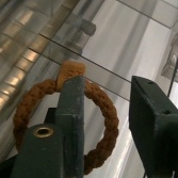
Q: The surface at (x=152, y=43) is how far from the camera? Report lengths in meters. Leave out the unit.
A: 0.209
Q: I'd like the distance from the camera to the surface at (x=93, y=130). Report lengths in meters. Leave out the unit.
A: 0.164
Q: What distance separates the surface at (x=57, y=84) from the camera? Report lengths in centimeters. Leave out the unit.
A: 10.1
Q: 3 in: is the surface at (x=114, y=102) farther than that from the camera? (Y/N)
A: Y
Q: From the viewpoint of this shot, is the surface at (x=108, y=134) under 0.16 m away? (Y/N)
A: Y
